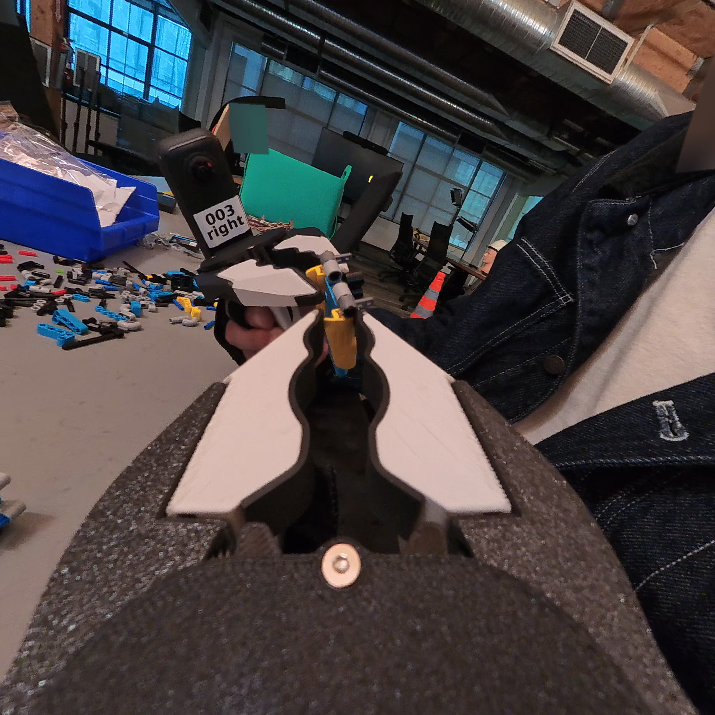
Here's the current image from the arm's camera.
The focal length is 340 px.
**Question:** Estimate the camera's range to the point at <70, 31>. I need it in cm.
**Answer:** about 442.5 centimetres

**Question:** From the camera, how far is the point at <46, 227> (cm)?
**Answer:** about 41.4 centimetres

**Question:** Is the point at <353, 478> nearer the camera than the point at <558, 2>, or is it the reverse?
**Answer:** the point at <353, 478>

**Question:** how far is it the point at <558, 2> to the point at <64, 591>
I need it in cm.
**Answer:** about 504.4 centimetres

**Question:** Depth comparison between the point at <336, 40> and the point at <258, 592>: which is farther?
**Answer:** the point at <336, 40>

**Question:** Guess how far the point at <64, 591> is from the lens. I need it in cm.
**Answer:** about 5.1 centimetres

